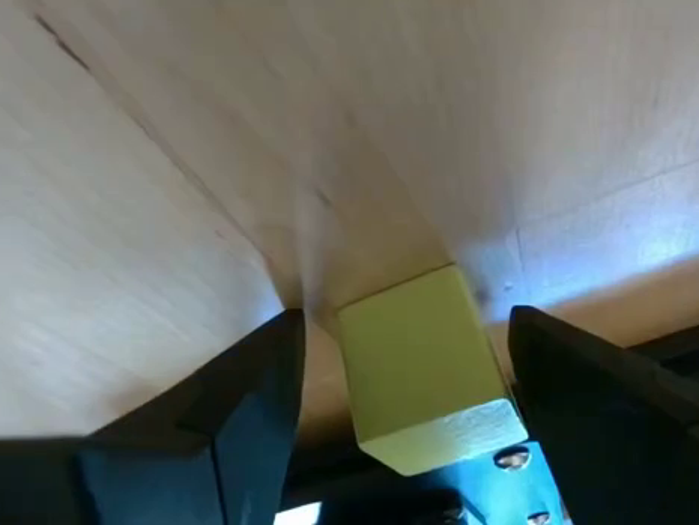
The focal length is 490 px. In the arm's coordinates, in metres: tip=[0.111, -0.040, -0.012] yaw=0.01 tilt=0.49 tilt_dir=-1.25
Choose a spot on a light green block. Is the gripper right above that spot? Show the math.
Light green block: at (430, 402)
Going straight down, the gripper lands at: (404, 338)
Error right in the image ≈ -0.001 m
Error up in the image ≈ 0.012 m (measured in the arm's xy plane; from this camera angle, the point appears below the landing spot)
Image right, in the arm's axes = (cos(yaw), sin(yaw)) = (cos(0.01), sin(0.01)) = (1.000, 0.010)
Image up, in the arm's axes = (-sin(yaw), cos(yaw)) = (-0.010, 1.000)
Move = error right × image right + error up × image up = -0.001 × (1.000, 0.010) + 0.012 × (-0.010, 1.000) = (-0.001, 0.012) m
Goal = tip + move = (0.111, -0.040) + (-0.001, 0.012) = (0.110, -0.028) m
Distance to move = √((-0.001)² + 0.012²) = 0.012 m
Lined up (within 0.02 m)? 0.012 < 0.02, so yes
